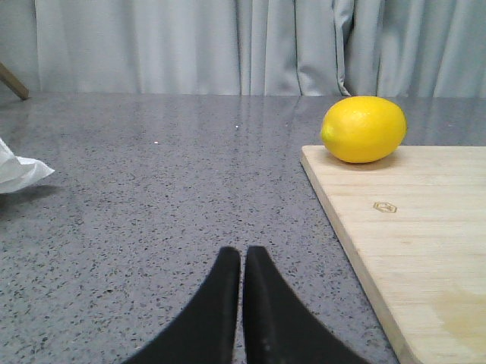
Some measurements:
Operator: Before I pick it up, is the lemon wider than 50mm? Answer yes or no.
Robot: Yes
